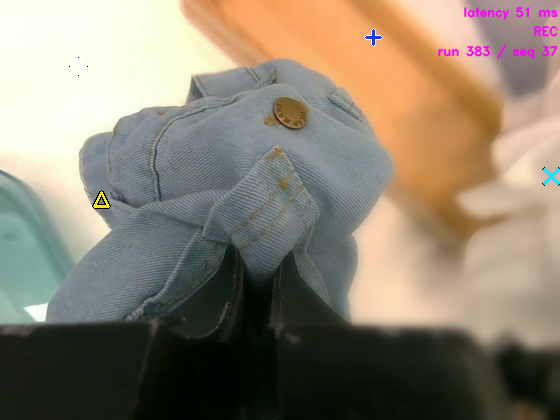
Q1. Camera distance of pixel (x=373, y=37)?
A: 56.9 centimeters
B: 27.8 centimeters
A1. A

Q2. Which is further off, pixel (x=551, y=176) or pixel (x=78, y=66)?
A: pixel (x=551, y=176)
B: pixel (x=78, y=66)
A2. B

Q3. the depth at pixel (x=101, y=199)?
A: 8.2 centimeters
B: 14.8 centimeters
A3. B

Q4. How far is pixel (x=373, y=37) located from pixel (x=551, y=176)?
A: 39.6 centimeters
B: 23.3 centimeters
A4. A

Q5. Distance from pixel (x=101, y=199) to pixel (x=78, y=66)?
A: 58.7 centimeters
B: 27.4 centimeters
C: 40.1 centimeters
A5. C

